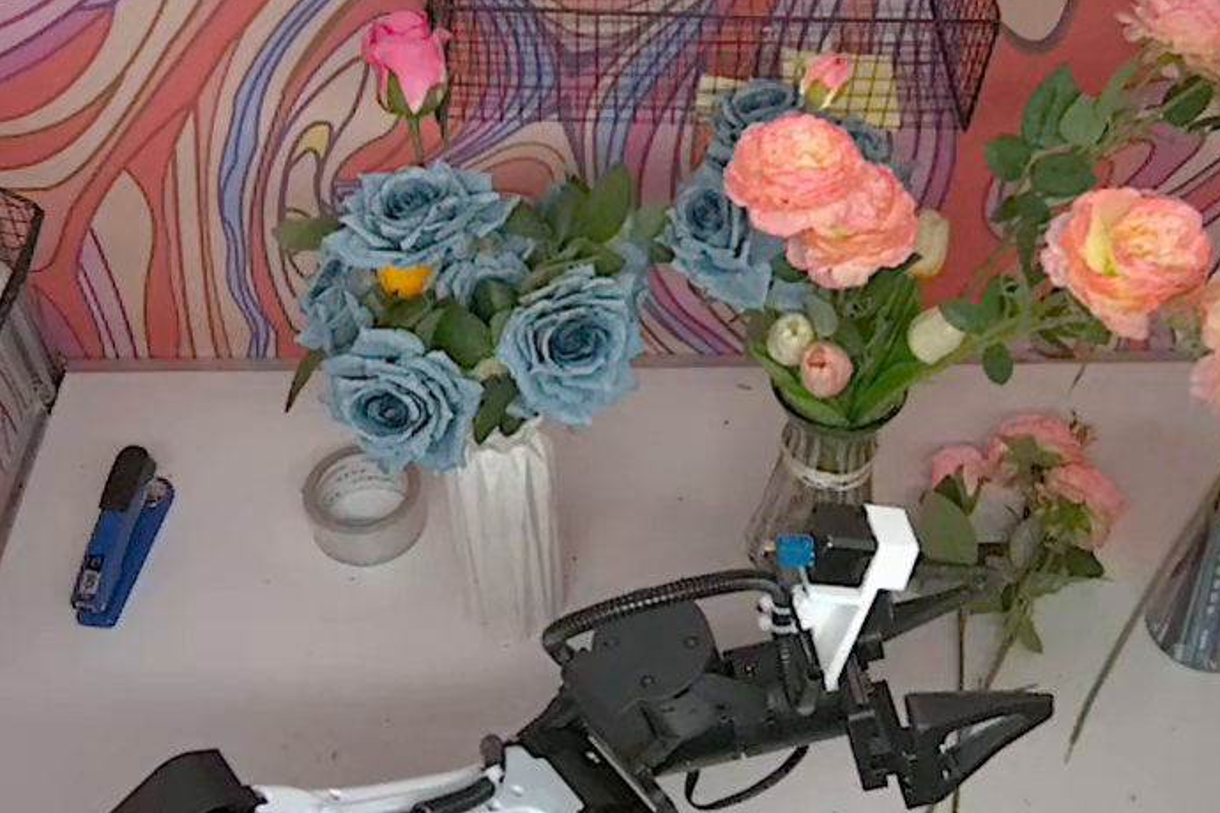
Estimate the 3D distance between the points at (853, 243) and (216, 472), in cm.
62.9
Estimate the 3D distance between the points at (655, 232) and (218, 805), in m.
0.472
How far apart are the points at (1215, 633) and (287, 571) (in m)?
0.736
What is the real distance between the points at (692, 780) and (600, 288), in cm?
28.2
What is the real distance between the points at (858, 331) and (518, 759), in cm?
36.1
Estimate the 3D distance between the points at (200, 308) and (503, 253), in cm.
53.9
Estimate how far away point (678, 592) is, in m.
0.541
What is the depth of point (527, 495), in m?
0.908
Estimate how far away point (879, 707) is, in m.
0.620
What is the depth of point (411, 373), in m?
0.704
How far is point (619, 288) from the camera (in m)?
0.752
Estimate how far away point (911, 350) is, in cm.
85.0
